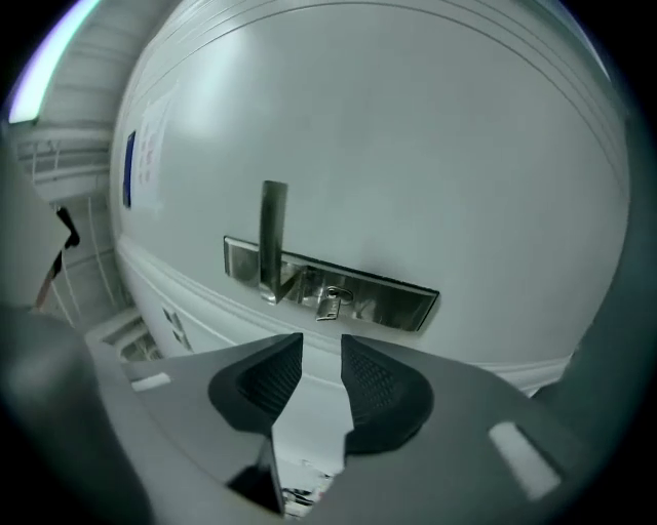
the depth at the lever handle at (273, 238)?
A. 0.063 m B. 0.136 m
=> B
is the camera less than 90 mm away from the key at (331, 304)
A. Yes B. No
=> B
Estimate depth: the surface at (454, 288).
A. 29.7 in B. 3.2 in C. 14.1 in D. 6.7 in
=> D
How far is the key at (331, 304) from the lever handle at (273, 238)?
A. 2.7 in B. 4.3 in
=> B
